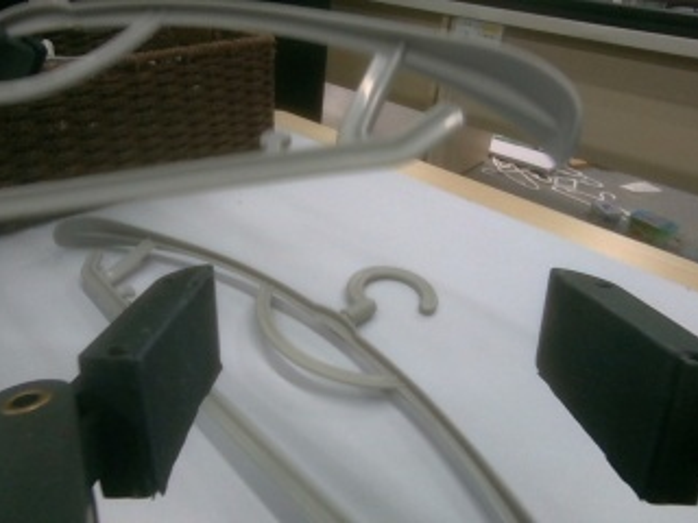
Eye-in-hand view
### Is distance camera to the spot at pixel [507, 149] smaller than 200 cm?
no

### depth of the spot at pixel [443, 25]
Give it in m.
1.688 m

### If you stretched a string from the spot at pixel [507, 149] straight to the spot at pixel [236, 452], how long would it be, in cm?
244.4 cm

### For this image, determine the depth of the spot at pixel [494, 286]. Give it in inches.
14.4 in

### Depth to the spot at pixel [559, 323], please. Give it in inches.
3.9 in

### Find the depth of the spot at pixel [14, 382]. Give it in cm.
25.5 cm

